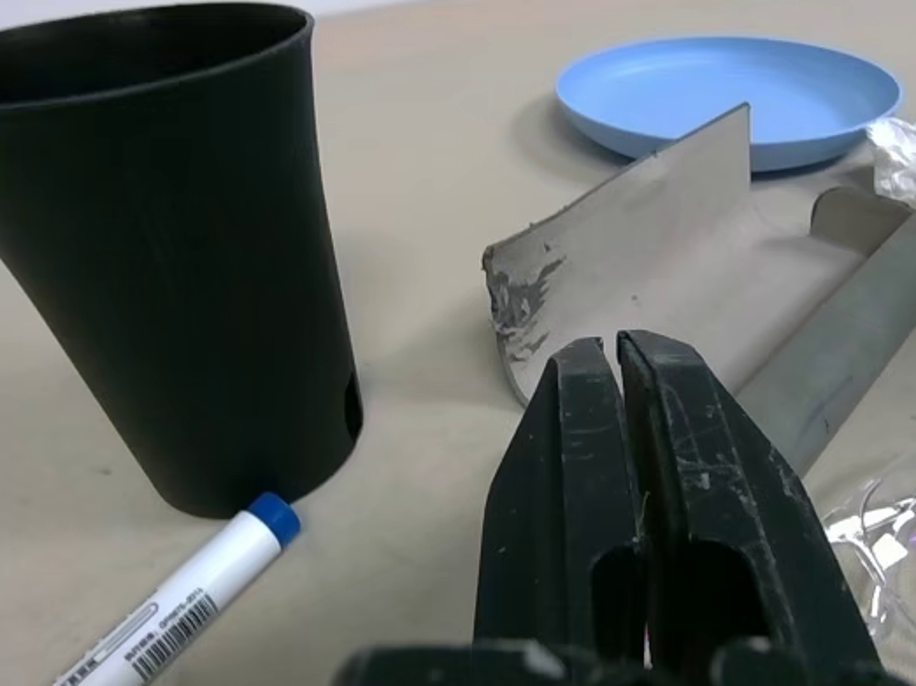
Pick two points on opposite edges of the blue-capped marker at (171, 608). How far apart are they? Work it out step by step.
True size: about 1.3 cm
Endpoints: (155, 591), (197, 636)
Apparent size = sqrt((197 - 155)^2 + (636 - 591)^2) = 62 px
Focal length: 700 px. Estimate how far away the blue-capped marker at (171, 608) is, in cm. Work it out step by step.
Distance = focal length * true size / apparent size = 700 * 1.3 / 62 = 14.7 cm
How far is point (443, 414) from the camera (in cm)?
20.4
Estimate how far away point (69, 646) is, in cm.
15.0
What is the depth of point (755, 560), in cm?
6.1
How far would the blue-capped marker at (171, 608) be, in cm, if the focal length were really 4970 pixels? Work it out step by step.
Distance = focal length * true size / apparent size = 4970 * 1.3 / 62 = 104.2 cm
